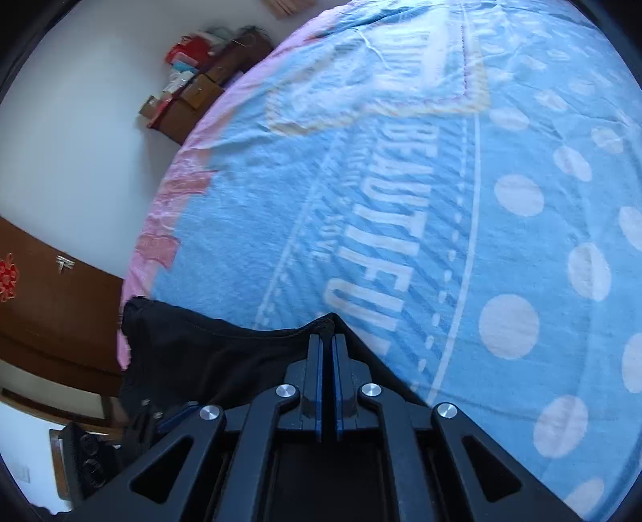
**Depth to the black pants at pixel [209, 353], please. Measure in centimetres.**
It's roughly 16.6 centimetres from the lens.

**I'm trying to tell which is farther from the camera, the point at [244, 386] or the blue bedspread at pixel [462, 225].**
The point at [244, 386] is further away.

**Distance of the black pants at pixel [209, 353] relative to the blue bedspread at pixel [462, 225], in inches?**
About 7.4 inches.

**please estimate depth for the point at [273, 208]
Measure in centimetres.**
20.7 centimetres from the camera.

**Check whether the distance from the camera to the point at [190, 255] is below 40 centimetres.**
Yes

